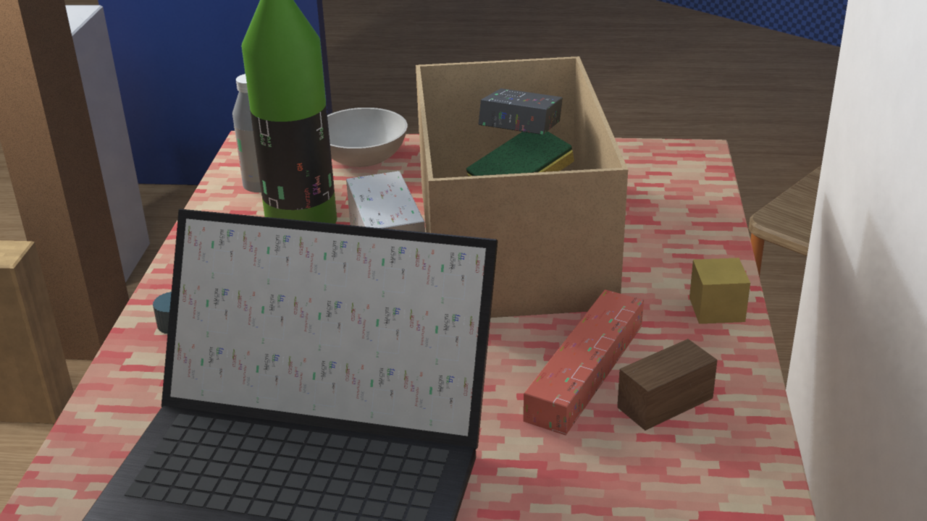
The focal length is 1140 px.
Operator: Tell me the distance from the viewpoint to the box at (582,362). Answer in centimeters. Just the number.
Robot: 109.7
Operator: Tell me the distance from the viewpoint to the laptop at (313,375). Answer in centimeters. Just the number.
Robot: 106.2
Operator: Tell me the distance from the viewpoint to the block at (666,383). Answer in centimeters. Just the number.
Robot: 104.9
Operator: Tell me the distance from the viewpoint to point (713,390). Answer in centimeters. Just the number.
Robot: 109.6
